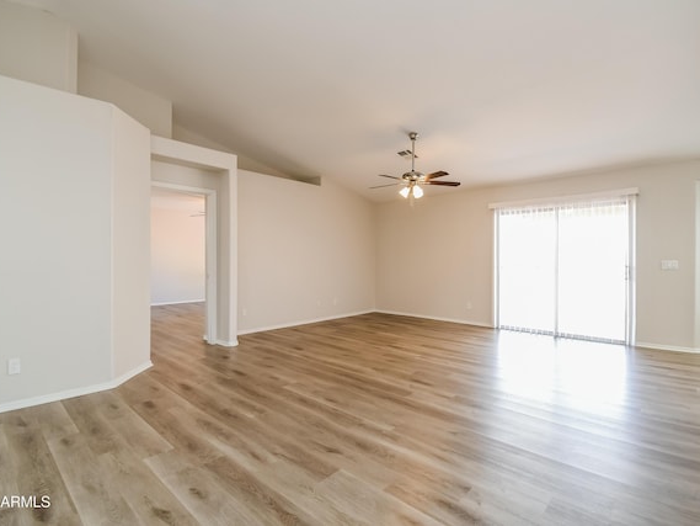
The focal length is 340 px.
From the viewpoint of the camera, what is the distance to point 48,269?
3275 mm

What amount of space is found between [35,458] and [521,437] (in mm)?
3366

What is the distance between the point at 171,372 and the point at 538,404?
3.94 m

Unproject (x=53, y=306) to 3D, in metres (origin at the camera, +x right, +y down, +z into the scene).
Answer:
(-2.81, 0.41, 3.30)

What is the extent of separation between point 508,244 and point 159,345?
250 inches

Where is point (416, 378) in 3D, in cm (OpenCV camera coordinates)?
(75, 130, 383)

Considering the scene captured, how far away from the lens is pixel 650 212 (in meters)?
5.15

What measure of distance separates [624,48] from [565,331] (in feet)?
14.6

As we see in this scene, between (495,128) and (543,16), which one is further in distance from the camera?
(495,128)

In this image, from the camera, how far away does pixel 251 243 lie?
20.3ft

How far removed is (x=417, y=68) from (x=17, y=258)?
4.24 metres

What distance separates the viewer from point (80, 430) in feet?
8.85

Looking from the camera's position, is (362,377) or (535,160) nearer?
(362,377)

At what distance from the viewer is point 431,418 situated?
286cm

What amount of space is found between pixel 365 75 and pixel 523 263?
451cm

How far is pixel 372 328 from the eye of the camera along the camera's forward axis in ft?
22.0

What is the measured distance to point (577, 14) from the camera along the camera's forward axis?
273cm

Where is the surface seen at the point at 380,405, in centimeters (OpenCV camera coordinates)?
(29, 131, 313)

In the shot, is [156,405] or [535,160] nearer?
[156,405]

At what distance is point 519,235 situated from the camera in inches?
254

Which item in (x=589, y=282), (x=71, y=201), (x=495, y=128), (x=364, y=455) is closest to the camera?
(x=364, y=455)

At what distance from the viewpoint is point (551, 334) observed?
6.02 m

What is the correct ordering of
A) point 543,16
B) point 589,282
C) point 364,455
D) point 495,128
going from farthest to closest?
point 589,282 → point 495,128 → point 543,16 → point 364,455
